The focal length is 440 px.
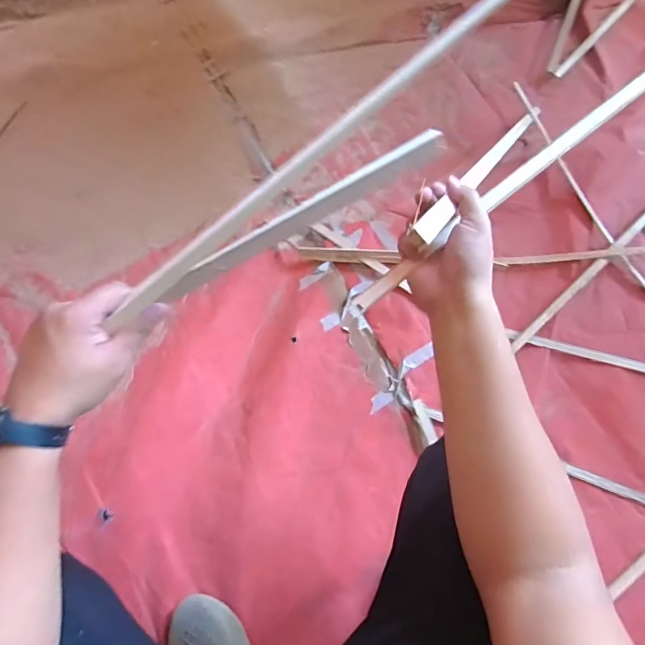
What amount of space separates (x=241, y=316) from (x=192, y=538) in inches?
14.76

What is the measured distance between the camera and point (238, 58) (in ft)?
3.253

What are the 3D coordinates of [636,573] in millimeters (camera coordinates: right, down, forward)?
(522, 416, 738)

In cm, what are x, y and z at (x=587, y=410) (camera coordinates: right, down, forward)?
(49.4, 16.2, 81.1)

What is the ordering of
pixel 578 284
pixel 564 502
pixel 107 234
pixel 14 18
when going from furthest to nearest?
pixel 14 18, pixel 107 234, pixel 578 284, pixel 564 502

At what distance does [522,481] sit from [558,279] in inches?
24.13

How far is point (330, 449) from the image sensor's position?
0.784 metres

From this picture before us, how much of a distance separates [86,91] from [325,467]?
0.968 metres

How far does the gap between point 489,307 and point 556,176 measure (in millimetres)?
683

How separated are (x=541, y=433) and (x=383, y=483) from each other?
43.3 cm

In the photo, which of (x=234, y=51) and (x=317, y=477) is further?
(x=234, y=51)

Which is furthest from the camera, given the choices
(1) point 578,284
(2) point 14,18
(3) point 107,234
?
(2) point 14,18

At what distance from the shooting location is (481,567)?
14.57 inches

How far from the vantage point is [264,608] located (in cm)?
72.2

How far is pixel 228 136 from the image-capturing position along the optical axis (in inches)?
36.99

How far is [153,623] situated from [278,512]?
0.232 m

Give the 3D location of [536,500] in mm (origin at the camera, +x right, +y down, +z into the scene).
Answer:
(172, 142, 355)

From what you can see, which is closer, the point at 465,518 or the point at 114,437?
the point at 465,518

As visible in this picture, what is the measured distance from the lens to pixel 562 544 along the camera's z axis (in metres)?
0.338

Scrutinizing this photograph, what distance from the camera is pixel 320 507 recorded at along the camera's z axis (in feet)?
2.488

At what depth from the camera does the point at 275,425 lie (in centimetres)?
78.7

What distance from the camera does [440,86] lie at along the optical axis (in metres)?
0.971

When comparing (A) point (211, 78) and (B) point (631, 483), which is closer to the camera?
(B) point (631, 483)
